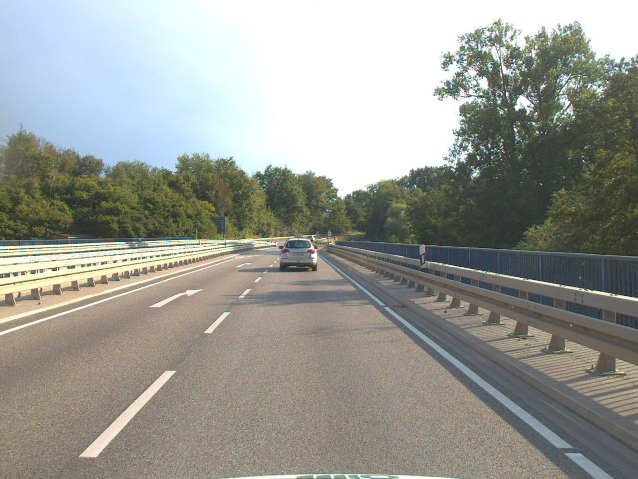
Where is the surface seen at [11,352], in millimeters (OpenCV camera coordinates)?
(-4041, 1413, 8427)

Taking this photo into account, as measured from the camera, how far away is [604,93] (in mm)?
30305

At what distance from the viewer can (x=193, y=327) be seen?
1071 cm

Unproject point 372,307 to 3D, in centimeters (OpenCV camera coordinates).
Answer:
(114, 141, 1390)

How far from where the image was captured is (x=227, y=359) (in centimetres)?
805

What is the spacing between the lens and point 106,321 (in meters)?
11.2

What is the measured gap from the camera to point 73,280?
17470mm

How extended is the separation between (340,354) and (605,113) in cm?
2592

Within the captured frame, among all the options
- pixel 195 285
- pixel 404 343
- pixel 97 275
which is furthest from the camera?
pixel 97 275

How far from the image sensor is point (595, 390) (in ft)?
20.2

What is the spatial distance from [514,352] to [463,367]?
89 centimetres

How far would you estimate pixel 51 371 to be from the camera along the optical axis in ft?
24.2

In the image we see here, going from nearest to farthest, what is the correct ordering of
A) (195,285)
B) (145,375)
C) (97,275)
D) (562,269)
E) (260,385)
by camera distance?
(260,385) → (145,375) → (562,269) → (195,285) → (97,275)

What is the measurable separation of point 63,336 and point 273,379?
14.2 ft

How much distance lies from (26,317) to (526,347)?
28.5ft

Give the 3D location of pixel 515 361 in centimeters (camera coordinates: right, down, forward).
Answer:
(233, 137, 766)

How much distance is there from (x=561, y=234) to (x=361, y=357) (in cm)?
3480

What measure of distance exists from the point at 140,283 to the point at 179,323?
8.58 meters

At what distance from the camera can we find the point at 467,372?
24.5 ft

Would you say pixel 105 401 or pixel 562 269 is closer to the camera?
pixel 105 401

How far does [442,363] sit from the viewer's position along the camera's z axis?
7.95 metres

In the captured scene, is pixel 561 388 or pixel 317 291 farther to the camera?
pixel 317 291

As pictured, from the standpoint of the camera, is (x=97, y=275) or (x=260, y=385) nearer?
(x=260, y=385)
